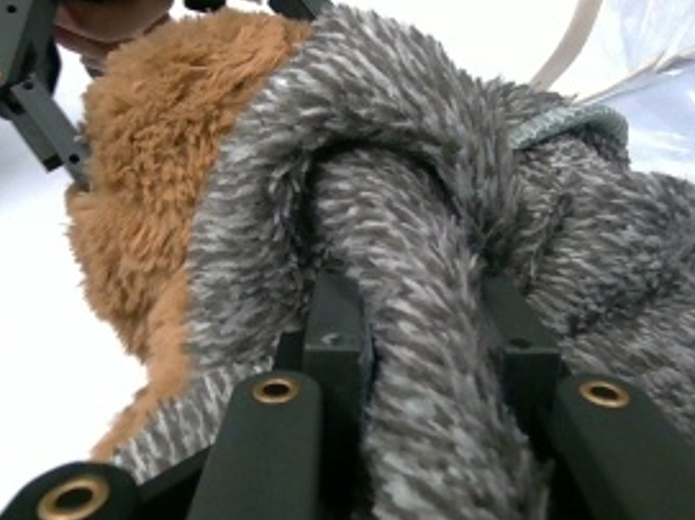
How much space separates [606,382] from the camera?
7.1 centimetres

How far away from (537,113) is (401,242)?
0.177 feet

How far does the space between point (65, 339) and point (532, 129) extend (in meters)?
0.226

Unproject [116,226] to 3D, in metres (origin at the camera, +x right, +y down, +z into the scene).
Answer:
(-0.067, -0.010, 0.161)

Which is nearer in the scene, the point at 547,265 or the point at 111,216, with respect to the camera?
the point at 547,265

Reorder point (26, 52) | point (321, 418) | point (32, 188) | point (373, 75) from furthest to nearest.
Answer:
point (32, 188)
point (26, 52)
point (373, 75)
point (321, 418)

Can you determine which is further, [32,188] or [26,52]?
[32,188]

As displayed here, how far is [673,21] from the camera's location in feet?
1.197

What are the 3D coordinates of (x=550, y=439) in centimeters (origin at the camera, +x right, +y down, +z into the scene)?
(2.6, 2.3, 7.2)

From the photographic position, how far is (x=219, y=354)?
9.5 centimetres

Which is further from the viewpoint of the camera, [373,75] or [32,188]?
[32,188]

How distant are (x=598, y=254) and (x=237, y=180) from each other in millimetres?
66

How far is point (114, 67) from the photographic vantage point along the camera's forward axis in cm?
17.7

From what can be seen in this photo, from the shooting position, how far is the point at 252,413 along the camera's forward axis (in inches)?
2.57

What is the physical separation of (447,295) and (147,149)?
114mm

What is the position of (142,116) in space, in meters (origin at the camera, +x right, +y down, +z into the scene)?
(-0.060, -0.042, 0.163)

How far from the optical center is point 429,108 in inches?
3.57

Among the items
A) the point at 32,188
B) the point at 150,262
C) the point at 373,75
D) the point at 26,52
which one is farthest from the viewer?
the point at 32,188

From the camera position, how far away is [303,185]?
0.095 metres

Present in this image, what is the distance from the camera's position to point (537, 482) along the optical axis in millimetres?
69

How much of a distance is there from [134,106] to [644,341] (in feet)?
0.482

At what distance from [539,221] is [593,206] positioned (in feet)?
0.037

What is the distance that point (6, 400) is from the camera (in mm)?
236
